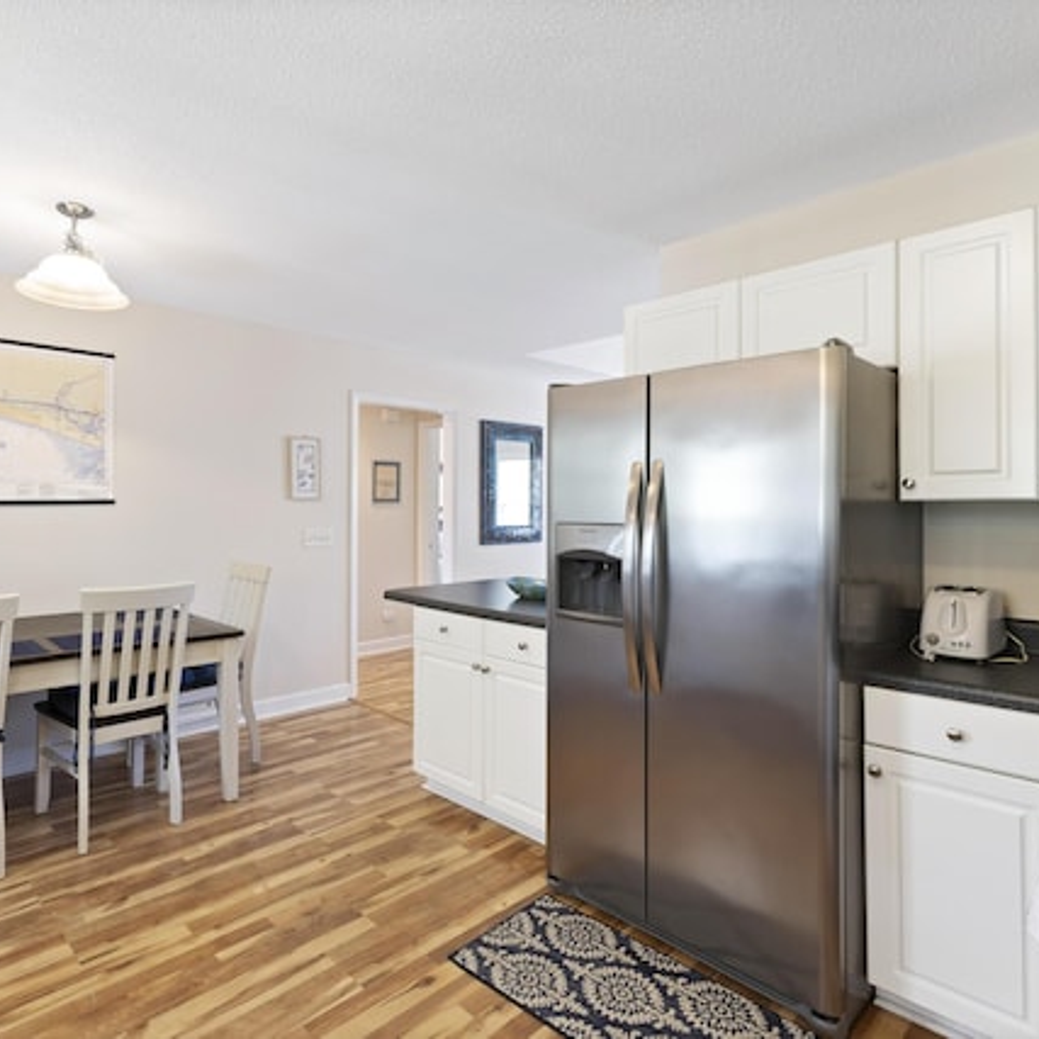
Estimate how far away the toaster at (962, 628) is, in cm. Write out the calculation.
Edges: (919, 628), (1006, 628)
Physical size ≈ 24.2 cm
Size in the image = 1006 - 919 = 87 px
Focal length ≈ 700 px
Depth = focal length × physical size / size in the image = 700 × 24.2 / 87 = 194.7 cm
